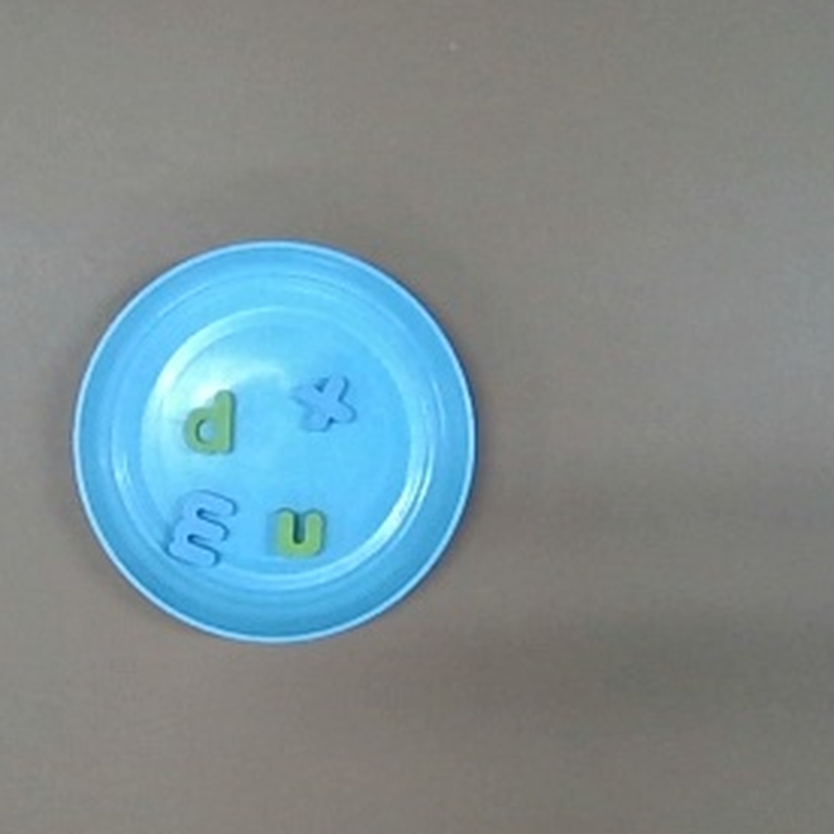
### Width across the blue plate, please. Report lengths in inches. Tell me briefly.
It's about 7.8in across.

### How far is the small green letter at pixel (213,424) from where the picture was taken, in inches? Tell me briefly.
The camera is 23.7in from the small green letter at pixel (213,424).

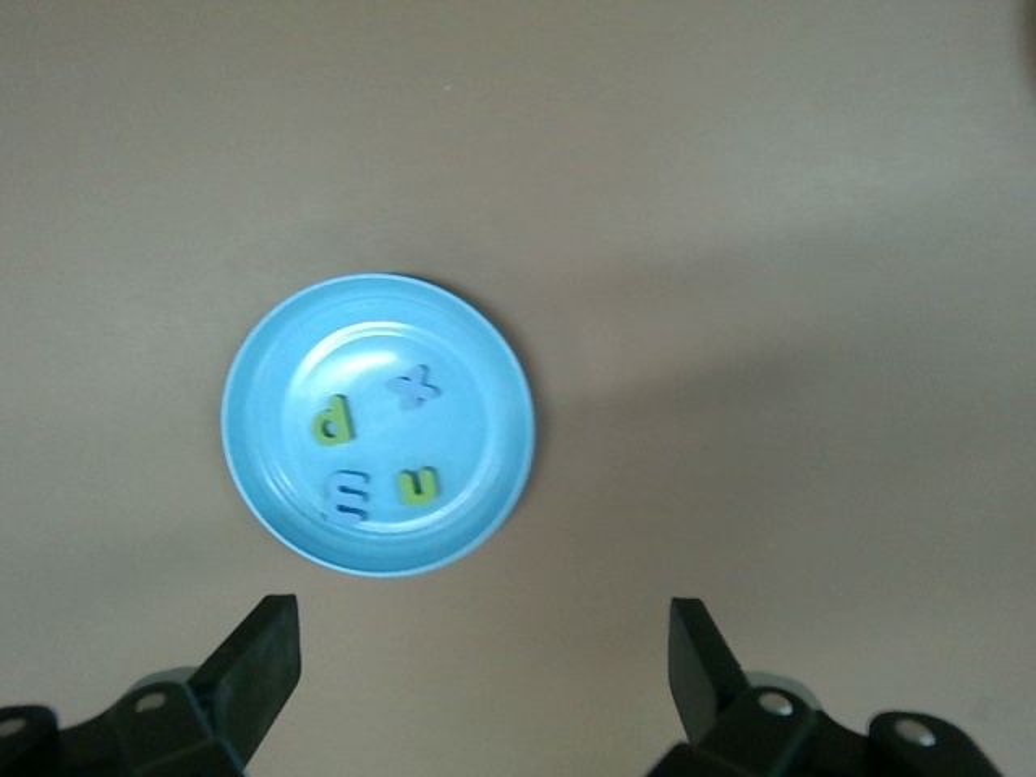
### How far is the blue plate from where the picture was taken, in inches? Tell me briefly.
The camera is 16.8in from the blue plate.

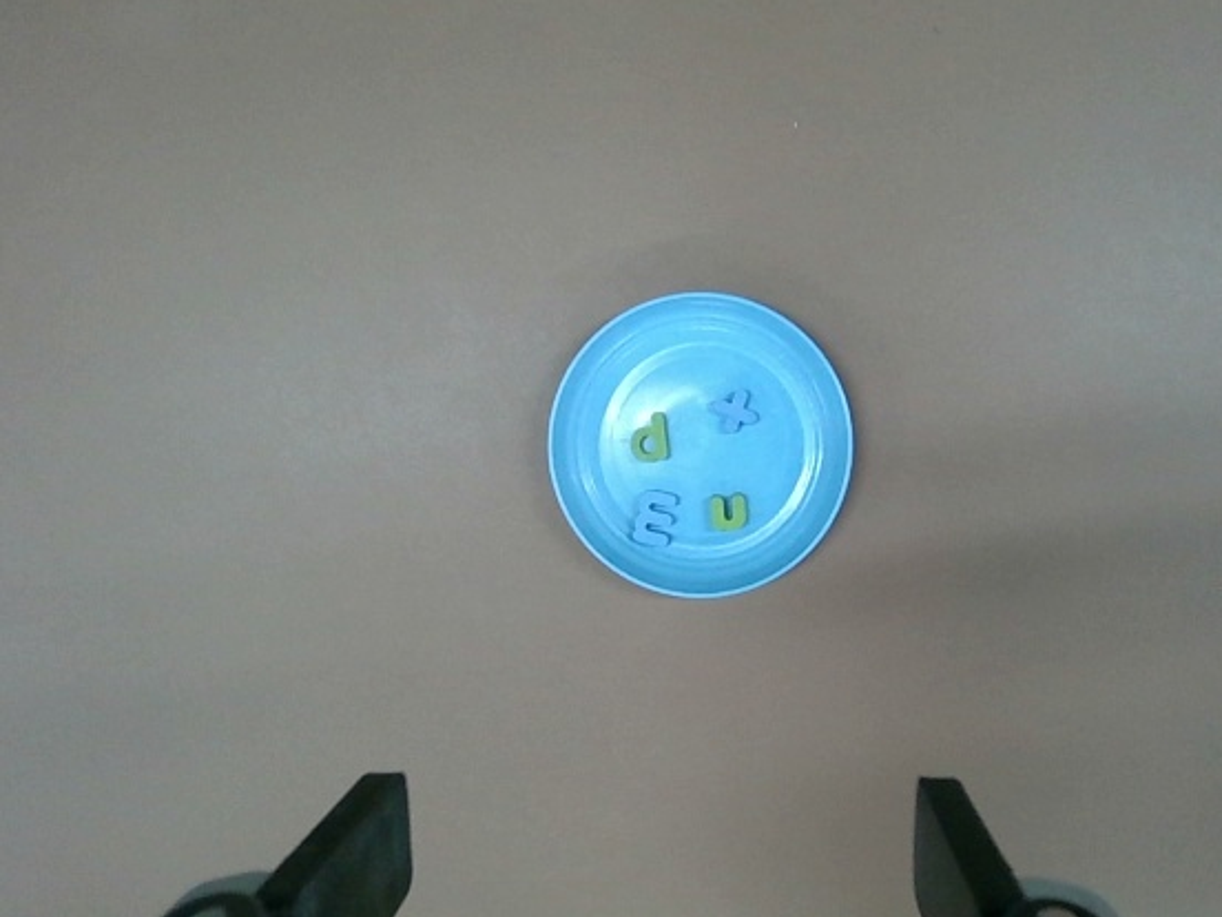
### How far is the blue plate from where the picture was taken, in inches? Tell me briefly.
The camera is 22.9in from the blue plate.

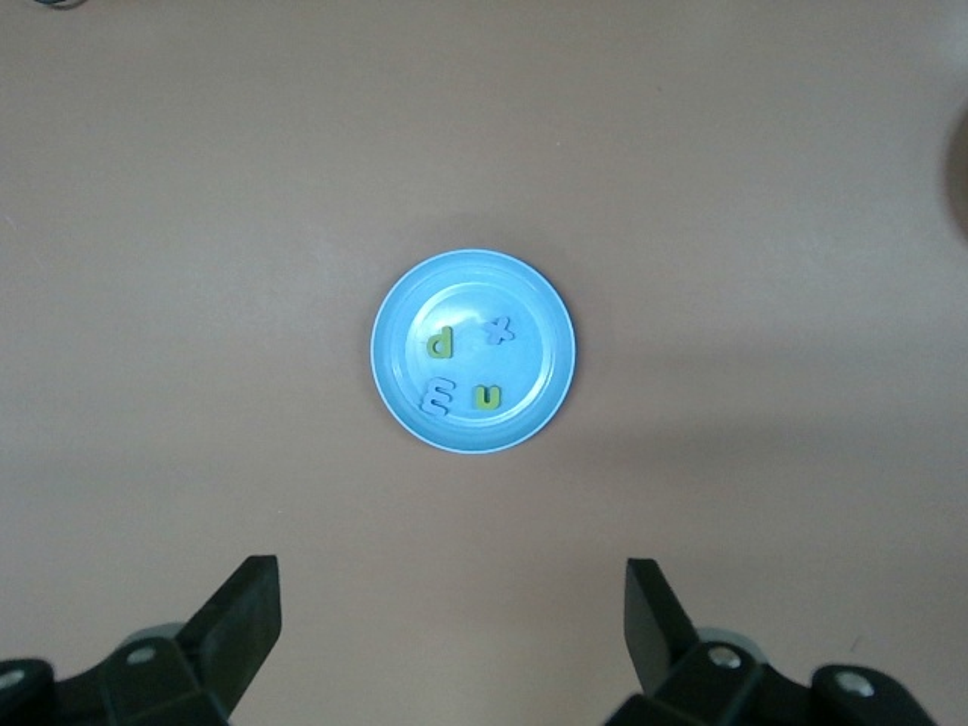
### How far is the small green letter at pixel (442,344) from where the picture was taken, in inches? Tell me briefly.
The camera is 23.2in from the small green letter at pixel (442,344).

